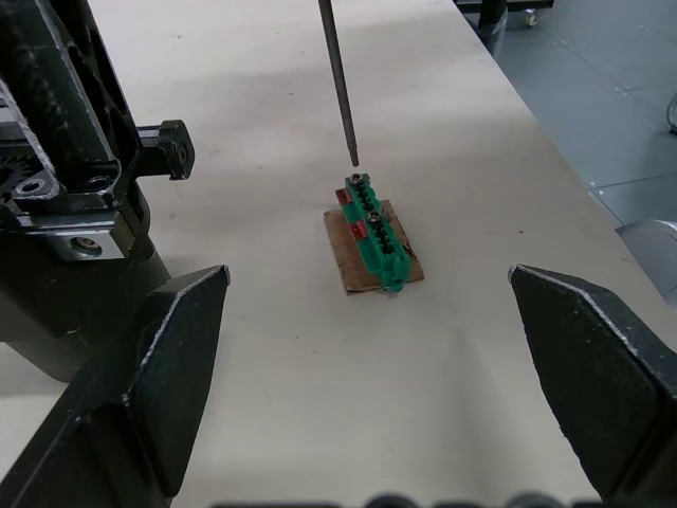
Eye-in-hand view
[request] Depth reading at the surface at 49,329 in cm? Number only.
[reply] 9.7
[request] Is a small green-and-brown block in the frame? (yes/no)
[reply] yes
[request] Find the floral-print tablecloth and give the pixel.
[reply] not visible
